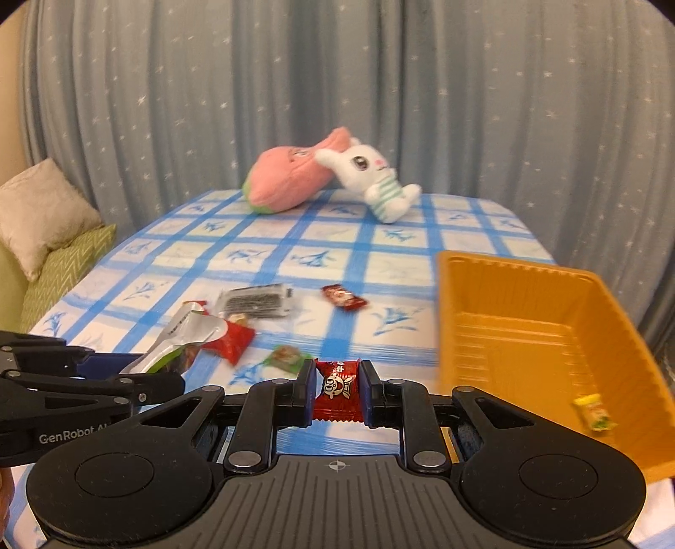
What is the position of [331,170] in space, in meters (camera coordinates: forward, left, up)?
(0.559, 0.008, 0.226)

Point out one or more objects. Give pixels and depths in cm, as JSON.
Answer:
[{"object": "orange tray", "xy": [532, 338], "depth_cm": 29.5}, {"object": "yellow candy", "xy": [593, 412], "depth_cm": 19.2}, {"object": "small red candy packet", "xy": [338, 391], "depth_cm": 12.7}, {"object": "green-wrapped sweet", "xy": [285, 357], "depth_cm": 27.4}]

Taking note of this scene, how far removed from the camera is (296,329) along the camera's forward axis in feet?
1.069

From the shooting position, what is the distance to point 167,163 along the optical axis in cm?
82.9

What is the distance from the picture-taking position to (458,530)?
3.7 centimetres

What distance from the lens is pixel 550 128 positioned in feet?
1.898

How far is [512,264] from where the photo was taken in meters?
0.306

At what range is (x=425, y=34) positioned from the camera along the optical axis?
53.2 centimetres

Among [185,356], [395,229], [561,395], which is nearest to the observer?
[185,356]

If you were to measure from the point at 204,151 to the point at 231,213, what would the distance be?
0.325m

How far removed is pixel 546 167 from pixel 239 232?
75.5 cm

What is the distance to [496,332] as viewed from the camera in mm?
307

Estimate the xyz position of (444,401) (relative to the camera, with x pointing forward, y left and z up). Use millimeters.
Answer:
(87, -32, -33)

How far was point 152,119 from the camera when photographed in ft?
2.412

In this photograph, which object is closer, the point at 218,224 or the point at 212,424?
the point at 212,424

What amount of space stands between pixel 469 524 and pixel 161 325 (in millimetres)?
370

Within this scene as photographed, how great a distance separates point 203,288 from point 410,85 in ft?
2.103

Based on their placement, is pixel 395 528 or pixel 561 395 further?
pixel 561 395
